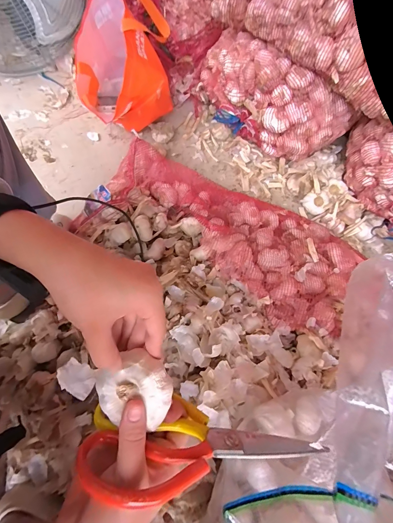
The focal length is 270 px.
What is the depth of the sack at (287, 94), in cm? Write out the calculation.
Edge pixels: (207, 53), (332, 142)
Actual span across the view ≈ 36.5 cm
Span in the image = √((332 - 207)² + (142 - 53)²) = 153 px
Distance from the camera = focal length × actual span / span in the image = 270 × 36.5 / 153 = 64.4 cm
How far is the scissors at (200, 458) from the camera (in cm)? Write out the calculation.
Edge pixels: (79, 485), (327, 450)
Actual span across the view ≈ 20.4 cm
Span in the image = √((327 - 79)² + (485 - 450)²) = 250 px
Distance from the camera = focal length × actual span / span in the image = 270 × 20.4 / 250 = 22.0 cm
